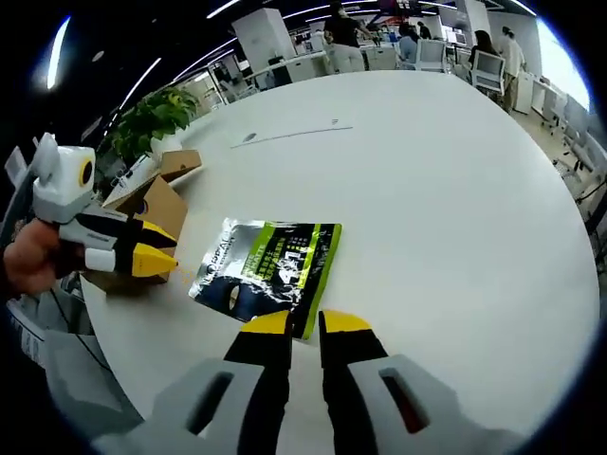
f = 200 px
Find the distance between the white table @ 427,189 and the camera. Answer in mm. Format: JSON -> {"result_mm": 203}
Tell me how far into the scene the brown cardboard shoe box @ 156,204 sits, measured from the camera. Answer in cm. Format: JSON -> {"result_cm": 25.0}
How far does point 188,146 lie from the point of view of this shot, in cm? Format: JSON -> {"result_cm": 64.7}
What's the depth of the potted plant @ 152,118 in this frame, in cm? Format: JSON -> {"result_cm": 46.7}
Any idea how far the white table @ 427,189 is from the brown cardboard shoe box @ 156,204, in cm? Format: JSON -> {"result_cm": 38.1}
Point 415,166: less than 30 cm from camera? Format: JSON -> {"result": true}
